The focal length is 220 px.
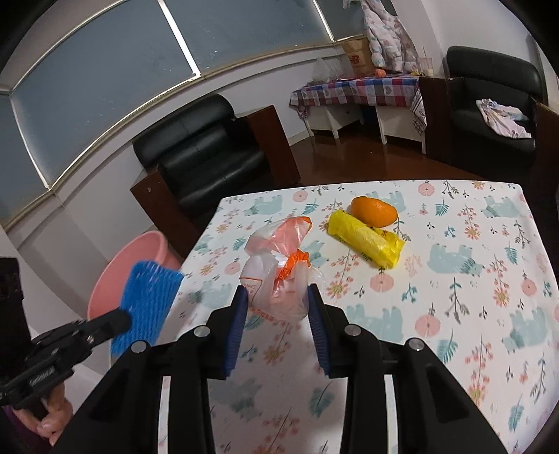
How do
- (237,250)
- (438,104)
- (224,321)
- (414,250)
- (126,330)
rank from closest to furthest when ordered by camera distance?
(224,321)
(126,330)
(414,250)
(237,250)
(438,104)

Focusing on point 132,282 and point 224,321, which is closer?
point 224,321

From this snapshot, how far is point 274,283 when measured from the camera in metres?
0.112

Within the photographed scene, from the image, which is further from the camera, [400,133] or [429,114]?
[400,133]

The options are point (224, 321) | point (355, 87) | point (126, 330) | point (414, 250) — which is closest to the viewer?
point (224, 321)

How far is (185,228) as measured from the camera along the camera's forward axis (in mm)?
1104

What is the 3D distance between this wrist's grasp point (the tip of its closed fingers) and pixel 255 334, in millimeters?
88

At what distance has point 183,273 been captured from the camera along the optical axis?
288mm

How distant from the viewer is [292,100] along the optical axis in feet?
5.821

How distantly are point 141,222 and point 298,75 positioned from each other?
2.016 metres

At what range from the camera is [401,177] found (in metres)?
1.054

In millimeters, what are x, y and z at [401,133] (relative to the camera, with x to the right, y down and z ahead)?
(867, -732, 1206)

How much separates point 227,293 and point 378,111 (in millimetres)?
1574

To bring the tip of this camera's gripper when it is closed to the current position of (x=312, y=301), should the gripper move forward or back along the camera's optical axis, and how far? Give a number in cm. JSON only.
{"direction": "back", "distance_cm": 2.4}

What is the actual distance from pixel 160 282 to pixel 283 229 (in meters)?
0.099

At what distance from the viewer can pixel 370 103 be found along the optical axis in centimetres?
118.5

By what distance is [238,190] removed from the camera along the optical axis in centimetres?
115.5

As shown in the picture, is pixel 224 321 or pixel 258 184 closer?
pixel 224 321

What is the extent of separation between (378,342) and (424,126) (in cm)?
137.2

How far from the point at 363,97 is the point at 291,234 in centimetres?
155.1

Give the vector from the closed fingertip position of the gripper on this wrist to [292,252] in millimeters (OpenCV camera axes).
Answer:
(8, -27, 4)

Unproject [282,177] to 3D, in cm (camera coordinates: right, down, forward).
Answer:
(2.4, -36.0, 127.7)

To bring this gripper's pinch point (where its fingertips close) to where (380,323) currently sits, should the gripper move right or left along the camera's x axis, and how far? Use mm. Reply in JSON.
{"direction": "right", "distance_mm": 84}

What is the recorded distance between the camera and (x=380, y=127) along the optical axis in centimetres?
131.6

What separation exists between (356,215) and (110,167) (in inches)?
72.30

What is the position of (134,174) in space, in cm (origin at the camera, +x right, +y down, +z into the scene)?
(-116.4, -50.8, 140.5)

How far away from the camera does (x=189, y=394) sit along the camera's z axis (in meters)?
0.046
